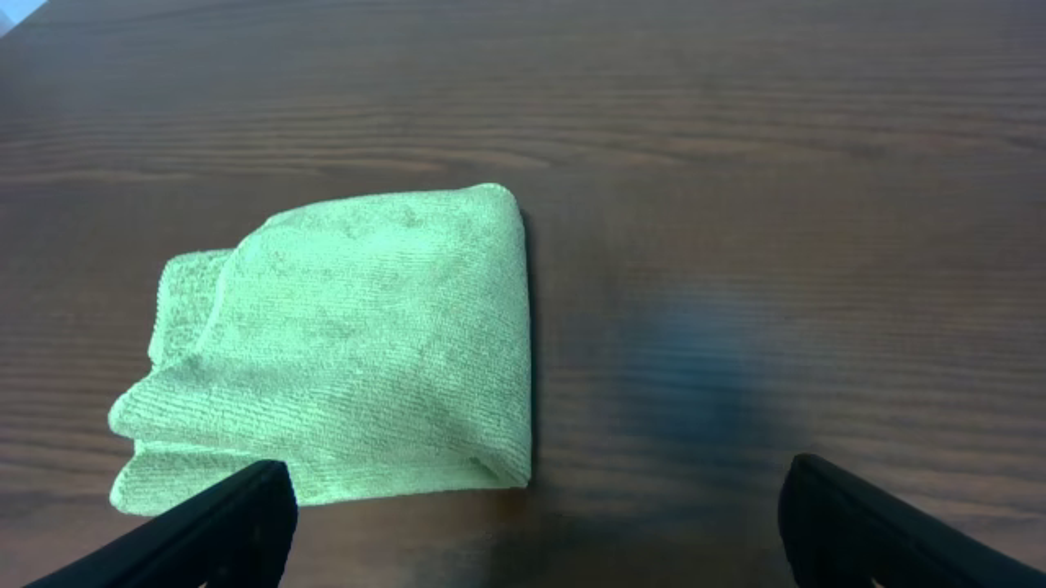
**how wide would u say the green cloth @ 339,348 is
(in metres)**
About 0.147 m.

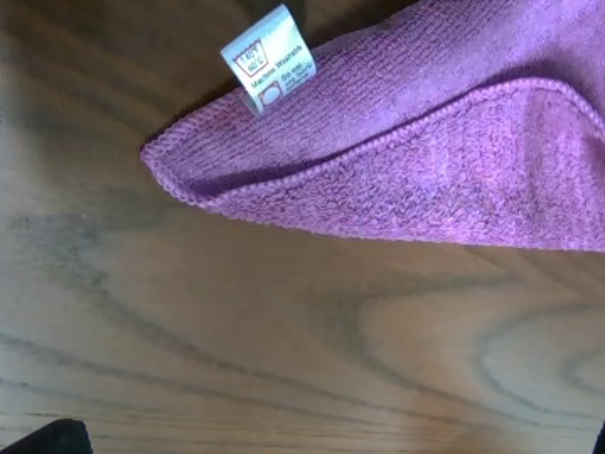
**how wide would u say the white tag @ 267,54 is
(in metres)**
About 0.020 m.

